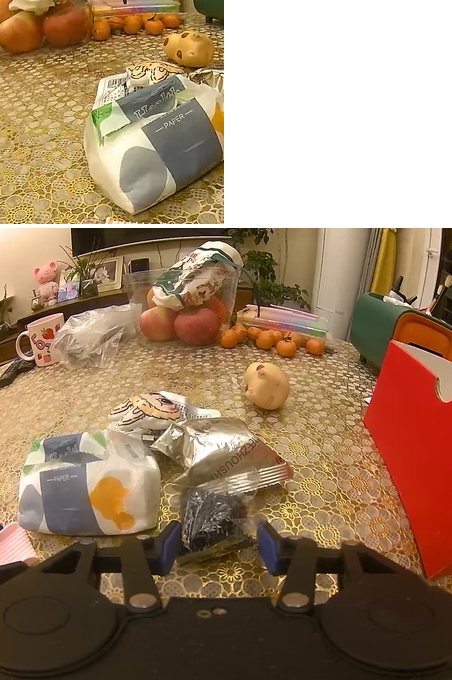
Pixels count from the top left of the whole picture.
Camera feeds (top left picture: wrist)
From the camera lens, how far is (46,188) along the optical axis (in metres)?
0.21

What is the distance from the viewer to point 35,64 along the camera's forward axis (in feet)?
1.50

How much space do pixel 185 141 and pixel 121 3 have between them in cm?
49.6

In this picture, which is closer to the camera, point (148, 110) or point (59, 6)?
point (148, 110)

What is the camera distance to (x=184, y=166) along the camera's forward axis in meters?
0.18

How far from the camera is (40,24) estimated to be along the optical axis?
0.49 m

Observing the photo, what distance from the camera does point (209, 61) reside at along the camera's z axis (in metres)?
0.37

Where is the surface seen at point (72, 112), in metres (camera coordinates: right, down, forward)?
(-0.040, 0.000, 0.305)

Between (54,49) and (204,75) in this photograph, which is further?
(54,49)

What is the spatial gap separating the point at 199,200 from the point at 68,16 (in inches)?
15.75

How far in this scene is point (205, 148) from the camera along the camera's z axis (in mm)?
191

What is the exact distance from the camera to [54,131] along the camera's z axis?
0.28 m

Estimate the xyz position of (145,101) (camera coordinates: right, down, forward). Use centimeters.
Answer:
(2.2, -0.7, 19.8)

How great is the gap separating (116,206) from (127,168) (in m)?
0.03

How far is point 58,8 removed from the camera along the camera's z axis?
495 mm
